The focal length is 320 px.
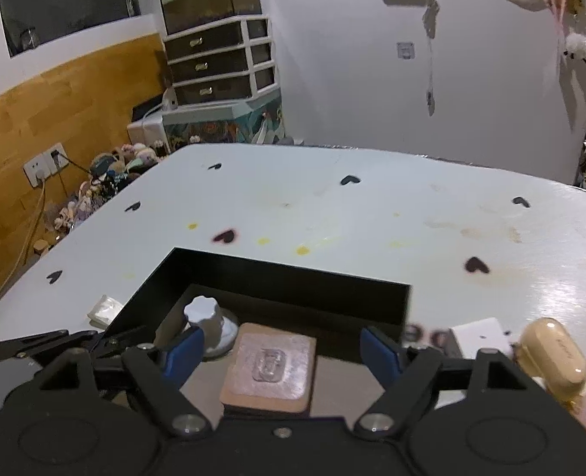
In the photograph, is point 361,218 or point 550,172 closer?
point 361,218

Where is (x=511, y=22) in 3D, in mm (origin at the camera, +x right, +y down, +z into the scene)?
(655, -654, 623)

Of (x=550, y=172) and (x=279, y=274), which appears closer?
(x=279, y=274)

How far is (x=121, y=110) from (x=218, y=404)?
1.246m

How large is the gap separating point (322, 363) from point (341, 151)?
0.395 m

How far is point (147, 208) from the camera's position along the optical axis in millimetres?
481

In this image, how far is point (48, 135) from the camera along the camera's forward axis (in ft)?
2.682

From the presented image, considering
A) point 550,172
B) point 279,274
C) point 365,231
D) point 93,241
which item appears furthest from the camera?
point 550,172

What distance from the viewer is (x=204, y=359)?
24.8 centimetres

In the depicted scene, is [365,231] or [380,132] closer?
[365,231]

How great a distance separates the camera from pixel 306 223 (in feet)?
1.277

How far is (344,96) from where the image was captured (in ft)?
3.429

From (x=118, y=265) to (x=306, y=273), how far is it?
0.274 metres

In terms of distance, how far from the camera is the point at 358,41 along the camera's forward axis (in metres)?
0.899

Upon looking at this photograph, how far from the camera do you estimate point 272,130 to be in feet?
3.717

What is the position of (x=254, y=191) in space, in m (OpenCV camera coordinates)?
(-0.056, -0.068, 0.466)

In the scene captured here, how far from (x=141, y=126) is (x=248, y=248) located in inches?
38.99

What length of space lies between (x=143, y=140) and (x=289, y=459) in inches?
50.79

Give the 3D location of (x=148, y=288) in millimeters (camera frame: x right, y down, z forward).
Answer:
(-117, 40, 239)

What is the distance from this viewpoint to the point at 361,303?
22.6 cm

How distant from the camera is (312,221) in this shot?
390 millimetres

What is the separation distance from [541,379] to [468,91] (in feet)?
3.176

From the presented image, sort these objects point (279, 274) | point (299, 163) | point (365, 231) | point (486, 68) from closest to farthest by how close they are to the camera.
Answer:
point (279, 274)
point (365, 231)
point (299, 163)
point (486, 68)
